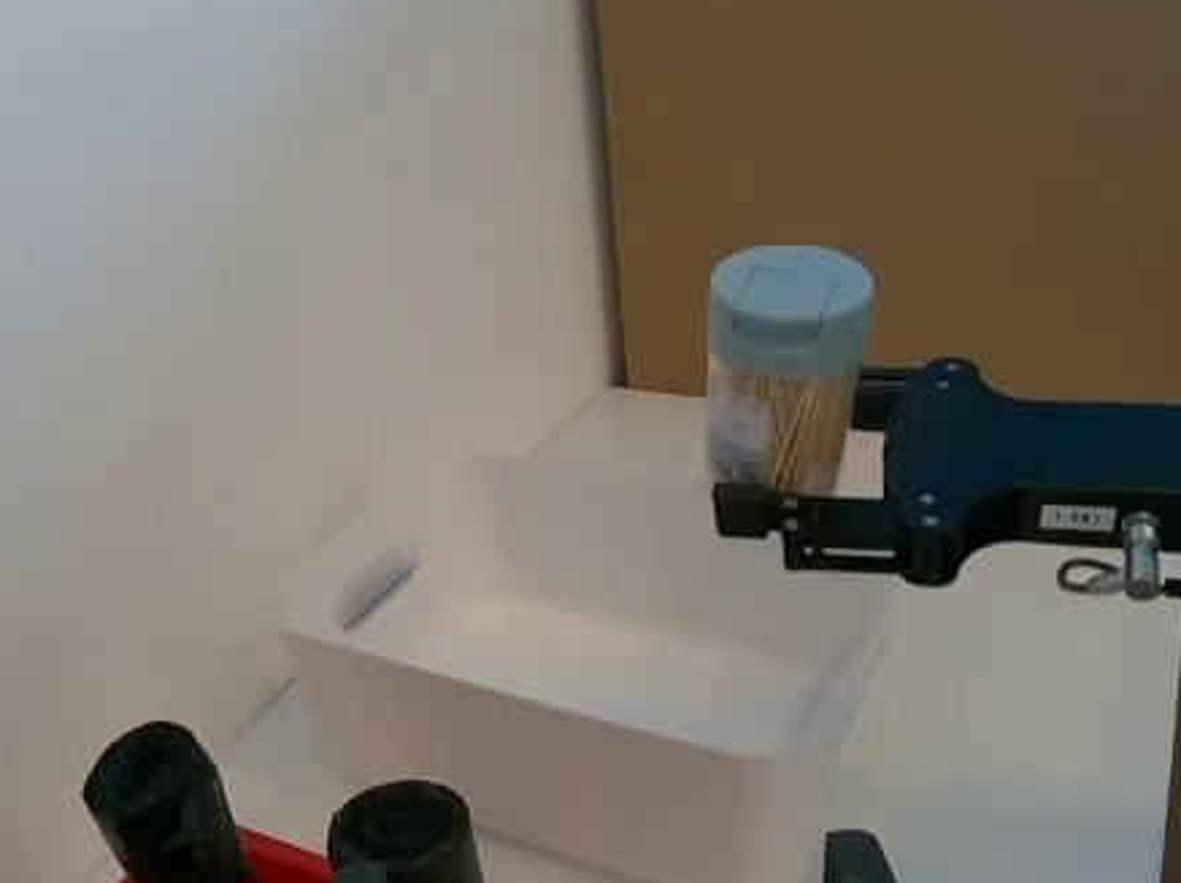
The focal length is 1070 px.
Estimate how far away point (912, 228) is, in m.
0.82
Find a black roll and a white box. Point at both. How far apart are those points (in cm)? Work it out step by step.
Black roll: pixel (155, 789), depth ≈ 37.7 cm
White box: pixel (539, 635), depth ≈ 68.7 cm
Gap in the image plane ≈ 13.2 cm
Depth gap = 68.7 − 37.7 = 31.0 cm
Total distance = √(gap in the image plane² + depth gap²) = √(13.2² + 31.0²) = 33.7 cm
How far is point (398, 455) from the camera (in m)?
0.75
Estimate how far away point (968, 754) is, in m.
0.57
